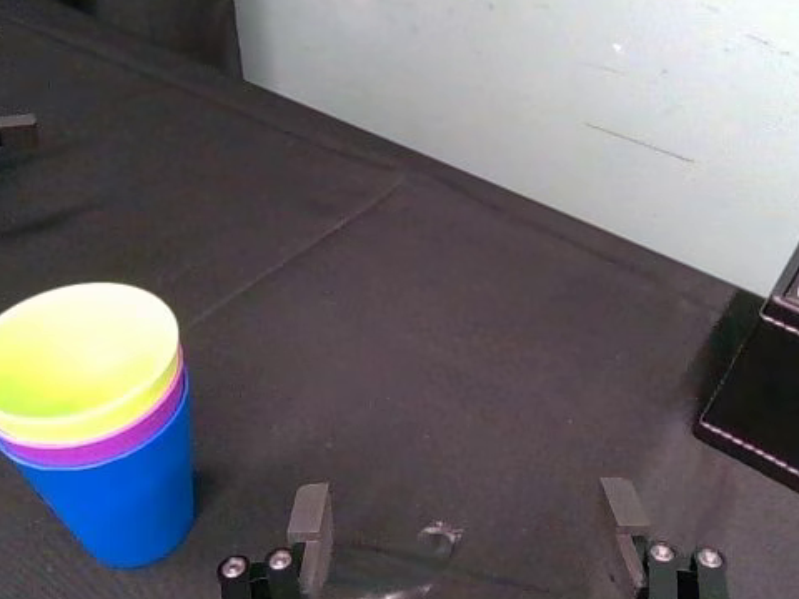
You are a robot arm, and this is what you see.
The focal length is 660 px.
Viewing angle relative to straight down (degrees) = 50
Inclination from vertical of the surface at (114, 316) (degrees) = 17
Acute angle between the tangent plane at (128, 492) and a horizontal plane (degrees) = 83
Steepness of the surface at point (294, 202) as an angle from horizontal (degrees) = 0
